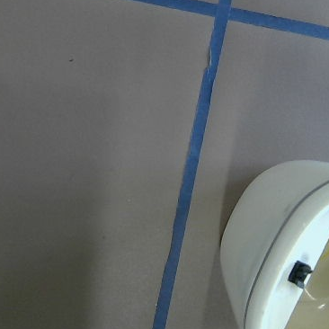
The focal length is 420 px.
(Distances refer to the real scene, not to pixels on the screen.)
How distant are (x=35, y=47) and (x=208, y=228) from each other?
0.20 m

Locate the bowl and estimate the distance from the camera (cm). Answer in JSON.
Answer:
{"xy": [279, 236], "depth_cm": 20.9}

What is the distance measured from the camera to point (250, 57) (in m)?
0.33

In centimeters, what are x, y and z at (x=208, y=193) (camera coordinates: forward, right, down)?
(33.9, 3.5, 2.4)

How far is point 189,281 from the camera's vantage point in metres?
0.35

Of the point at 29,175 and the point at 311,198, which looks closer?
the point at 311,198

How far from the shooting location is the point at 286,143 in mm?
336

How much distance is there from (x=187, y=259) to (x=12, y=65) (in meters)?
0.21

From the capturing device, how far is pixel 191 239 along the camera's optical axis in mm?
343

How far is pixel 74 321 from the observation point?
34.9 cm

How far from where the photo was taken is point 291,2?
1.058 feet

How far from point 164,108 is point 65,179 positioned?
9.8 centimetres

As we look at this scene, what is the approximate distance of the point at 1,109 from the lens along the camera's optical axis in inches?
12.88

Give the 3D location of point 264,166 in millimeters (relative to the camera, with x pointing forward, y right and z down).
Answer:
(338, 81, 2)

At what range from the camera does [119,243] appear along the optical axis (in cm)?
34.2

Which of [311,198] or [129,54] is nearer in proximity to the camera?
[311,198]

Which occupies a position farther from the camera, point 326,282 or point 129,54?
point 326,282

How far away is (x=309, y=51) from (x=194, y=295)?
21.9 centimetres
